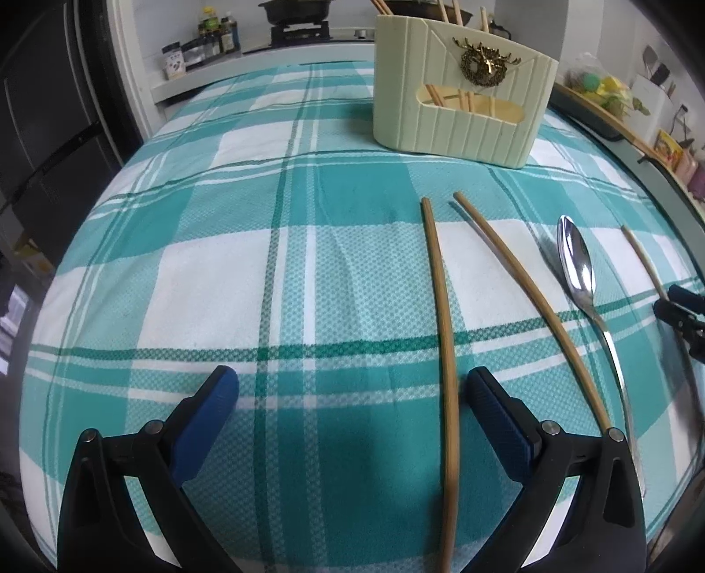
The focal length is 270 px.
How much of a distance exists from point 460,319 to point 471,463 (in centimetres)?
6.7

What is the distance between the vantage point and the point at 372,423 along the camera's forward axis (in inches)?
3.87

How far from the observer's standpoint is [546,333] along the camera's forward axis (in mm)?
115

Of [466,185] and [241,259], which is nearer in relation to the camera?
[241,259]

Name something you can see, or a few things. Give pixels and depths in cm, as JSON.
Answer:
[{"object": "steel spoon", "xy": [581, 287], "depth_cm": 12.0}, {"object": "cream utensil holder", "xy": [463, 92], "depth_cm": 15.6}, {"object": "wooden chopstick", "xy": [443, 318], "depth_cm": 12.1}, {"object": "teal plaid tablecloth", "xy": [220, 264], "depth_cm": 14.3}]

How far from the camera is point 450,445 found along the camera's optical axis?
9.1 centimetres

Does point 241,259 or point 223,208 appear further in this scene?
point 223,208

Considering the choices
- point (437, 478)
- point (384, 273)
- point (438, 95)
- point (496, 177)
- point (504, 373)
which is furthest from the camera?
point (496, 177)

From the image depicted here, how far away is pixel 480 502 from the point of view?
0.248 feet

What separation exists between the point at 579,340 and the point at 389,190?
0.511 ft

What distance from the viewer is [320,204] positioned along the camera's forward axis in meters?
0.169

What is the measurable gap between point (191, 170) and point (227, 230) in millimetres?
116

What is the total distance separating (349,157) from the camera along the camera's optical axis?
0.669 feet

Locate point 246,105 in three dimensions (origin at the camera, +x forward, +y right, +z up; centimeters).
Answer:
(31.4, -15.4, 27.8)

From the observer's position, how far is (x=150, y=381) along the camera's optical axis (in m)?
0.104

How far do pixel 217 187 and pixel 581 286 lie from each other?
0.267 metres

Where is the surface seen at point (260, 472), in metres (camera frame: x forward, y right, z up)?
(0.086, -0.035, -0.071)

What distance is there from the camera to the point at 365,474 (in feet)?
0.284
